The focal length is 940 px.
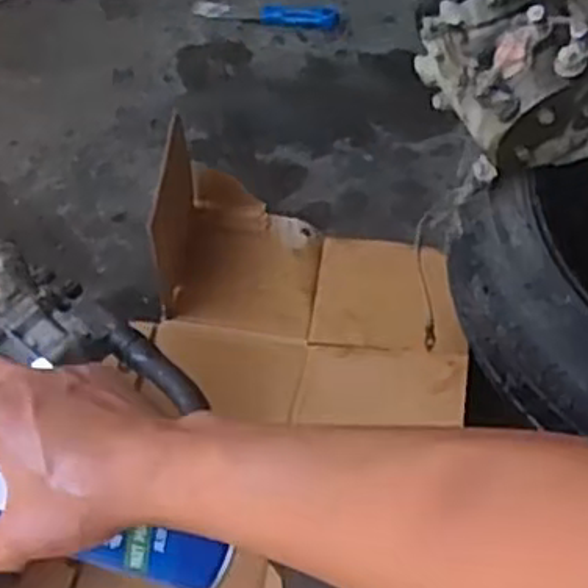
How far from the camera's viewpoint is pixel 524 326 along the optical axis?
835mm

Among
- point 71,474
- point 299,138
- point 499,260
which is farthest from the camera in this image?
point 299,138

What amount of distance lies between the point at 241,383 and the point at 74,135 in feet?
1.38

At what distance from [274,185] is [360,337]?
0.25 meters

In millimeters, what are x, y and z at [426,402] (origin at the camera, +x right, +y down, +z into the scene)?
(124, 103, 891)

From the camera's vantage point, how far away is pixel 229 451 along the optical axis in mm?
394

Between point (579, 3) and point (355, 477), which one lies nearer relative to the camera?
point (355, 477)

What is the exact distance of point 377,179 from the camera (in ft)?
3.70

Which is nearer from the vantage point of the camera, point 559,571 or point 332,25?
point 559,571

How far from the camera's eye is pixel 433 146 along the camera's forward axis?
115.0 cm

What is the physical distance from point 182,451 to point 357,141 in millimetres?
812

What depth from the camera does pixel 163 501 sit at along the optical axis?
1.305ft

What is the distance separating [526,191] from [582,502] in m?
0.67

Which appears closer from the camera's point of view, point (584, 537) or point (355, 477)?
point (584, 537)

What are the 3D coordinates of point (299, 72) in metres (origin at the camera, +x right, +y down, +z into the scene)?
(0.007, -0.290, 1.243)

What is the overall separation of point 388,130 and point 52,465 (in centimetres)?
83.4

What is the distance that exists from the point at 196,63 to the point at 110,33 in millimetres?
137

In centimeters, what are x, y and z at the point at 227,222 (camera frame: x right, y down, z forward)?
(-7.4, -7.9, 103.7)

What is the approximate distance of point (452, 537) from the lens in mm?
323

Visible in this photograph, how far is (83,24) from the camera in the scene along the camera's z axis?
1.30m

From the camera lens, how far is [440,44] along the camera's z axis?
34.40 inches

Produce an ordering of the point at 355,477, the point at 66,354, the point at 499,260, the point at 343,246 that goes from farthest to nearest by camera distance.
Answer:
the point at 343,246
the point at 499,260
the point at 66,354
the point at 355,477

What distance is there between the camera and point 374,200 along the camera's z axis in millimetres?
1110
